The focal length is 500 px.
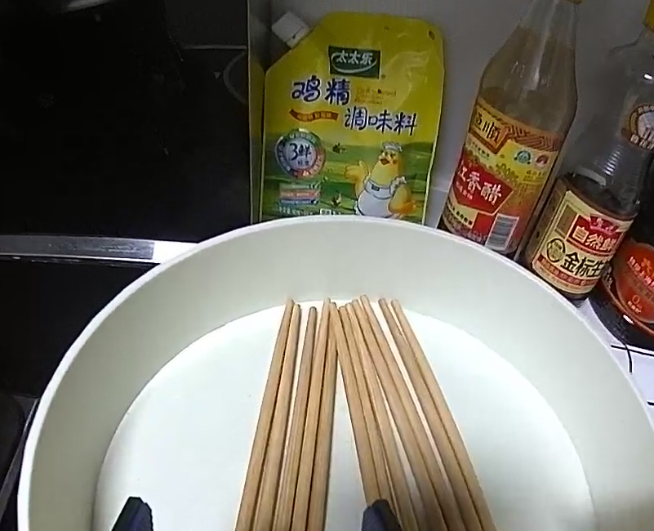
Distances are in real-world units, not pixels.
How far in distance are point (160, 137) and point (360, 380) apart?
0.194m

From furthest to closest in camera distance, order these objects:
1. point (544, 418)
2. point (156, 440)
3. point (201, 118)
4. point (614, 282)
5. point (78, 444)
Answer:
point (614, 282)
point (201, 118)
point (544, 418)
point (156, 440)
point (78, 444)

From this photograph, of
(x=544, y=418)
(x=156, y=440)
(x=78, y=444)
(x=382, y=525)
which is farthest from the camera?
(x=544, y=418)

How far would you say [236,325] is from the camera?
0.285 m

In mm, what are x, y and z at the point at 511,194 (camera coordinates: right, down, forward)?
(122, -52, 317)

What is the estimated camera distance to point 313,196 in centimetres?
37.0

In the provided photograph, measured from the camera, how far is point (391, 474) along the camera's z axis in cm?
22.9

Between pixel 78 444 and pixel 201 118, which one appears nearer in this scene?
pixel 78 444

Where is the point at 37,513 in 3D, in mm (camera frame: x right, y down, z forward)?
(-107, 88, 146)

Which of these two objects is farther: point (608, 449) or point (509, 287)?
point (509, 287)

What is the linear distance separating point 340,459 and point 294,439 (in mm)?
26

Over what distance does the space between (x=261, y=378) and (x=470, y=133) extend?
0.208 m

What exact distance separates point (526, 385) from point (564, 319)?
51mm

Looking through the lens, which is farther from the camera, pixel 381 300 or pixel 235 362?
pixel 381 300

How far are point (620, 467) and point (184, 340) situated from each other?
249 mm

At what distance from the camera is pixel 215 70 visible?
0.273m

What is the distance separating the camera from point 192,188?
328 millimetres

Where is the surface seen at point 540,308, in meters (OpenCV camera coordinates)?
(0.121, 0.019, 0.265)

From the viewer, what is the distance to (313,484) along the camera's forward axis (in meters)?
0.219

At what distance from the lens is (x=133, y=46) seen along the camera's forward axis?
0.261 m

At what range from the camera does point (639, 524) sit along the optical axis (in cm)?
18.8

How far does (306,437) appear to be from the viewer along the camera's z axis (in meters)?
0.234

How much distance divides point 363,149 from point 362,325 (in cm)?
13.8
